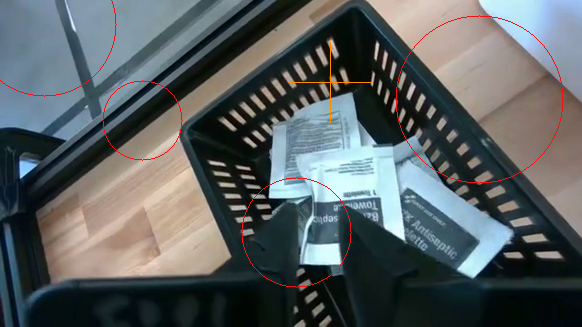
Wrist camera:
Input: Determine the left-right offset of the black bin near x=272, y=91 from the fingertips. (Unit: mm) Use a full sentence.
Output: Relative to the jaws, the side-to-side position of the black bin near x=272, y=91 is 22 mm left.
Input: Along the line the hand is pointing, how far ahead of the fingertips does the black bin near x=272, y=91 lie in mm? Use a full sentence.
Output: To be level with the black bin near x=272, y=91, the gripper must still advance 64 mm.
